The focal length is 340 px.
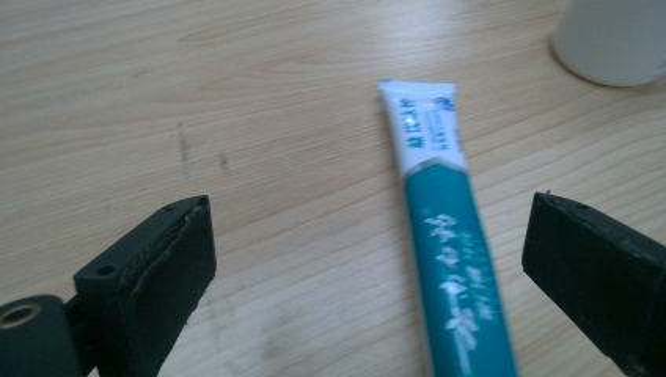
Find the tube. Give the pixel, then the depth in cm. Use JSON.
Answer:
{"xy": [450, 259], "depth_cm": 13.7}

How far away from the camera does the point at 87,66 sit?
232 millimetres

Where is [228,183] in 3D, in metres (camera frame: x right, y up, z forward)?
(-0.056, 0.003, 0.183)

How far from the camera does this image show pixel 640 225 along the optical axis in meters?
0.167

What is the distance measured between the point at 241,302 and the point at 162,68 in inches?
6.72

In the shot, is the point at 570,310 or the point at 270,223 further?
the point at 270,223

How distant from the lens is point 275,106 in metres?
0.211

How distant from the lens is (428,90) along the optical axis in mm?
200

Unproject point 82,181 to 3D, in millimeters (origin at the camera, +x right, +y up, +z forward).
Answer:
(-138, 4, 186)

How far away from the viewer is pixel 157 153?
19.4cm

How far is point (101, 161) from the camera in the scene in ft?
0.631

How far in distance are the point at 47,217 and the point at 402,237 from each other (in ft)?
0.597

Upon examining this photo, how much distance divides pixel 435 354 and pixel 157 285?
0.101 m

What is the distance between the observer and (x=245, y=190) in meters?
0.181

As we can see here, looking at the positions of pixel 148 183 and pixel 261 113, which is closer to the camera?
pixel 148 183

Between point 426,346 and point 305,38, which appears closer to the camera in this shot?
point 426,346

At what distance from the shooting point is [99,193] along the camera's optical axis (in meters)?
0.181

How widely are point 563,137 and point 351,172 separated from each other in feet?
0.411
